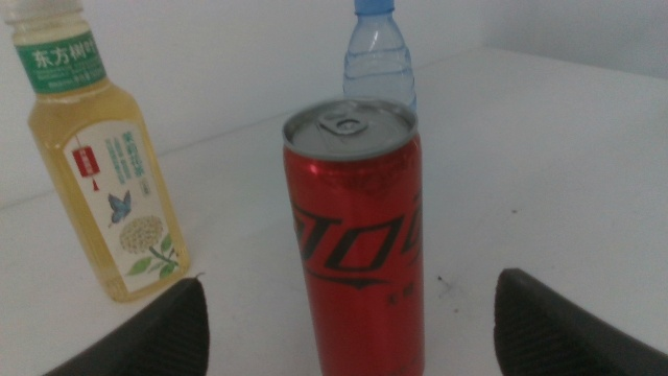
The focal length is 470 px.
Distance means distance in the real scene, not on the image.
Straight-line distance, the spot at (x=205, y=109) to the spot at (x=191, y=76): 0.04 m.
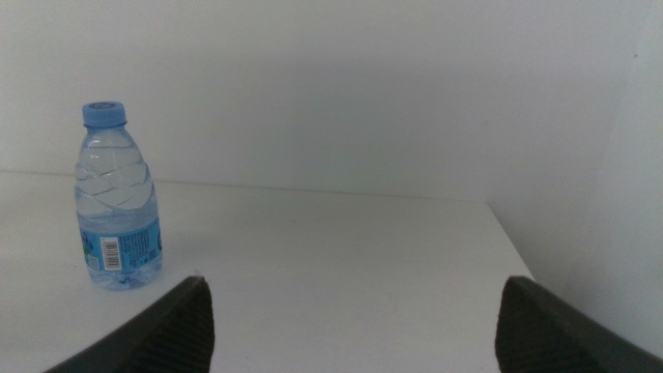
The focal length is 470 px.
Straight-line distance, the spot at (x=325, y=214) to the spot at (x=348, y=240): 0.07 m.
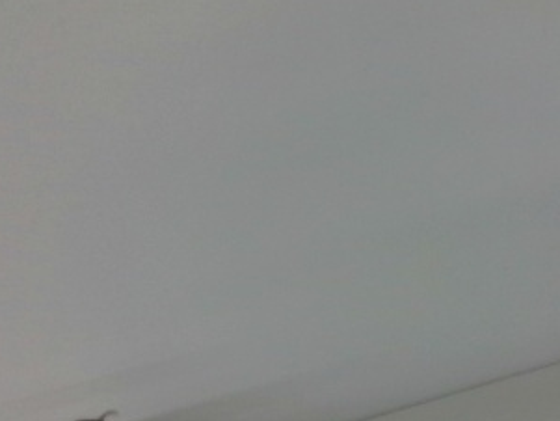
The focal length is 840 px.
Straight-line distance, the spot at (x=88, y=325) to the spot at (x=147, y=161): 0.13 m.
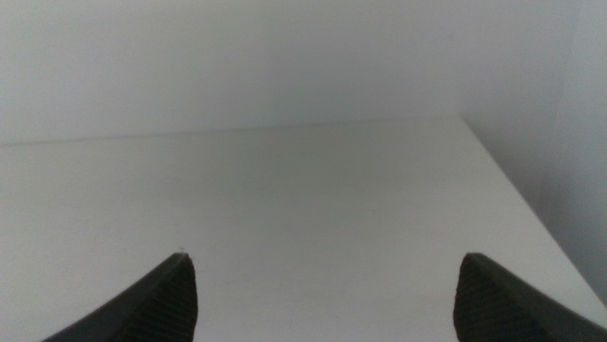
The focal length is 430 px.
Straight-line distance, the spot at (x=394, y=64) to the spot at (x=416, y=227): 0.28 m.
